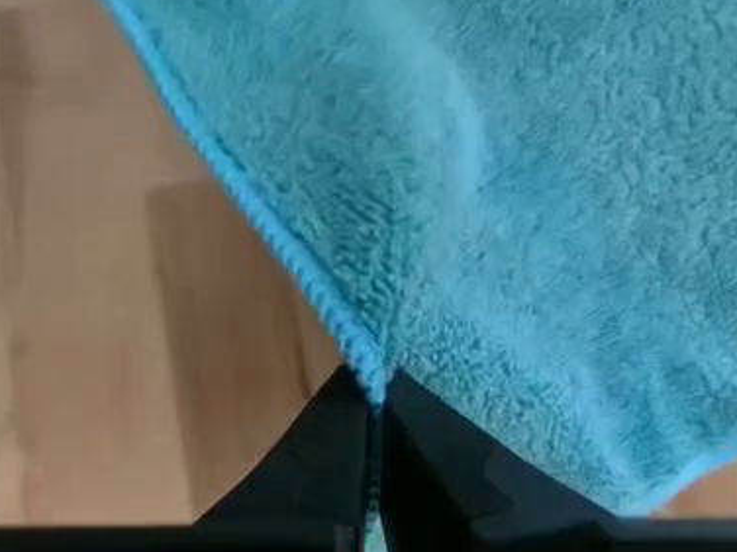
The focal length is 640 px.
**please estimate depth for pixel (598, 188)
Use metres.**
0.192 m.

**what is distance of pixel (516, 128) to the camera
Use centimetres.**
18.8 cm.

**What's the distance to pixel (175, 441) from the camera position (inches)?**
7.6 in.

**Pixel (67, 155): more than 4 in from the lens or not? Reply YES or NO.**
YES.

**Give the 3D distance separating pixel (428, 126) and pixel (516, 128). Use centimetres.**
2.7 cm.

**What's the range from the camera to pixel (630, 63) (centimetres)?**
19.6 cm.

